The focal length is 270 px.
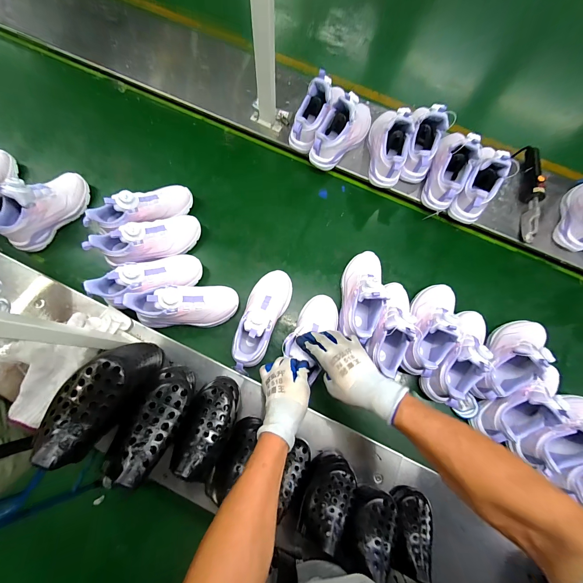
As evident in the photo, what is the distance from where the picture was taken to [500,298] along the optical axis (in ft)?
2.259

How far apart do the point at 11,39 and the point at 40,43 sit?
0.097 m

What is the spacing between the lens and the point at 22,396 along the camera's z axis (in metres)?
0.519

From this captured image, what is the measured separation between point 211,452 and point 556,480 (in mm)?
619

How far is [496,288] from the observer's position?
68.5cm

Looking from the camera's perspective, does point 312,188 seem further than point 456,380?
Yes

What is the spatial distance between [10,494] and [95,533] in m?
0.697

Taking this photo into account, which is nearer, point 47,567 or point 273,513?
point 273,513

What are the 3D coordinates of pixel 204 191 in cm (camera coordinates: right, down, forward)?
(-22.8, -26.2, 71.1)

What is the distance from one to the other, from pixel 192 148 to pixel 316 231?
0.408m

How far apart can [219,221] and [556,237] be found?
865mm

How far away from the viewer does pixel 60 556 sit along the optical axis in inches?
49.30

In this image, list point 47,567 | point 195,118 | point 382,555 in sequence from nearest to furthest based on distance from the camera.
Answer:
point 382,555 → point 195,118 → point 47,567

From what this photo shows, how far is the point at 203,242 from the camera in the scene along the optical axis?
0.675 meters

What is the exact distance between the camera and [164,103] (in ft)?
2.537

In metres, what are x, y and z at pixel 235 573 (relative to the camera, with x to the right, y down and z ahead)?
(-0.057, 0.290, 0.279)

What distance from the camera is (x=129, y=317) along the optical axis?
590 mm

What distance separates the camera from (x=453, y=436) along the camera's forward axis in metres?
0.339

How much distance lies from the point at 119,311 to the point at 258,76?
0.612 meters

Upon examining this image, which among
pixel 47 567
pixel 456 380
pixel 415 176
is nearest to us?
pixel 456 380

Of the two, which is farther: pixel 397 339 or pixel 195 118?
pixel 195 118

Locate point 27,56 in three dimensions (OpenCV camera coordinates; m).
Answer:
(-0.786, -0.700, 0.807)

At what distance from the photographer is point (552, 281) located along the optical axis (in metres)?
0.712
